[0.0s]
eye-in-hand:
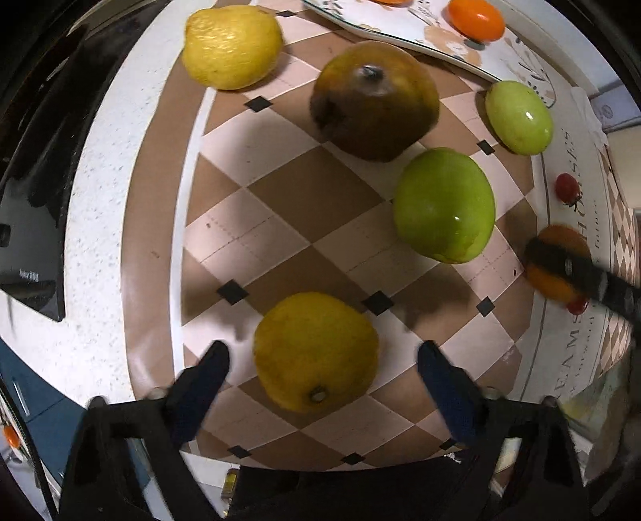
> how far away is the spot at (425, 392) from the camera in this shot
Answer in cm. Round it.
13 cm
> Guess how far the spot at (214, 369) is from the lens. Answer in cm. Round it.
8 cm
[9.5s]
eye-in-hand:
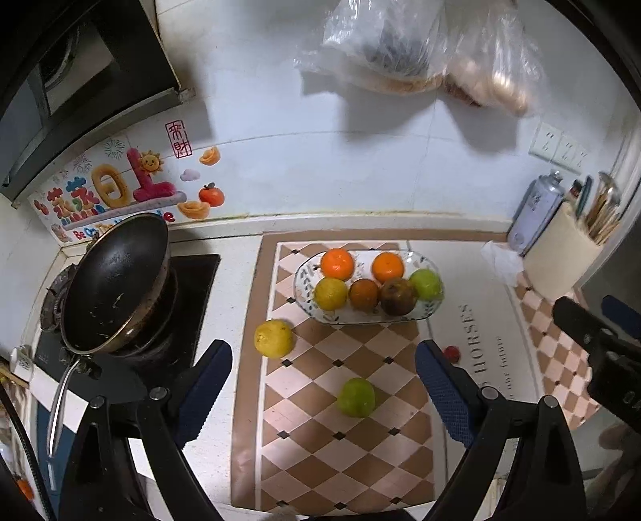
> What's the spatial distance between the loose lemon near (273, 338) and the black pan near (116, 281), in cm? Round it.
40 cm
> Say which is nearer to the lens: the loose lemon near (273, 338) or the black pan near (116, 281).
The loose lemon
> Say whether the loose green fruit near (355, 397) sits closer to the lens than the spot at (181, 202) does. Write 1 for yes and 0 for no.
1
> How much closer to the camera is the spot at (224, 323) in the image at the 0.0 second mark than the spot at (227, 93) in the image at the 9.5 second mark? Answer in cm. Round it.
18 cm
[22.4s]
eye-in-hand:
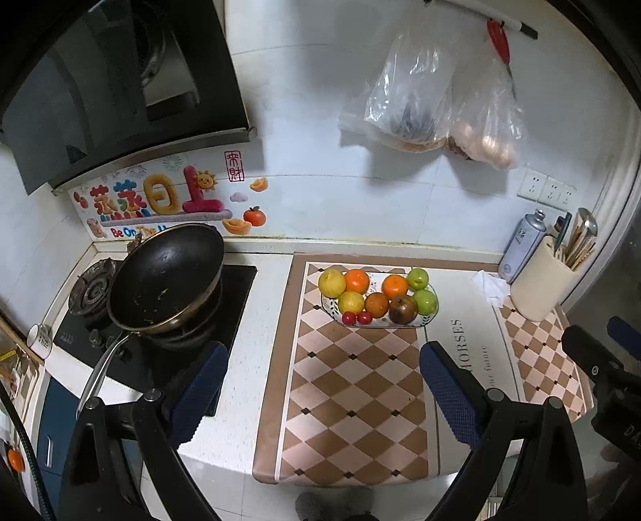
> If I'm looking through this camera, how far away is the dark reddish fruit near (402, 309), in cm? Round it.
48 cm
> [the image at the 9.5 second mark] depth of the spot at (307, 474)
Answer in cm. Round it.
27 cm
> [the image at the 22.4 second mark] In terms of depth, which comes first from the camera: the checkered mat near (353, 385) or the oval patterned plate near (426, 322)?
The checkered mat
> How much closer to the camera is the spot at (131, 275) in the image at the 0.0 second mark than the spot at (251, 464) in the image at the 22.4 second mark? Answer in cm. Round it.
20 cm
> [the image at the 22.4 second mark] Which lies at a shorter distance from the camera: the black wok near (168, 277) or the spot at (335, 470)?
The spot at (335, 470)
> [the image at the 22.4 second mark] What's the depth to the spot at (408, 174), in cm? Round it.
51 cm
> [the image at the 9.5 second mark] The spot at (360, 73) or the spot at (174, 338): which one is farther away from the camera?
The spot at (174, 338)
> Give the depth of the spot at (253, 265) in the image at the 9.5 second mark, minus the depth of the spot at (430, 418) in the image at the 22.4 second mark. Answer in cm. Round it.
13 cm
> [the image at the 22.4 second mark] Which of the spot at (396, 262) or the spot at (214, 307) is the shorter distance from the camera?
The spot at (214, 307)
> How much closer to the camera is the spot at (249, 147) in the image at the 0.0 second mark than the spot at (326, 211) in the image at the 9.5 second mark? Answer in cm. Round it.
41 cm
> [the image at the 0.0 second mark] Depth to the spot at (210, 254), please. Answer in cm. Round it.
12 cm
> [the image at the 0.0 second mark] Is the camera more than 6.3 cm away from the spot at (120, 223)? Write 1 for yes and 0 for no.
1
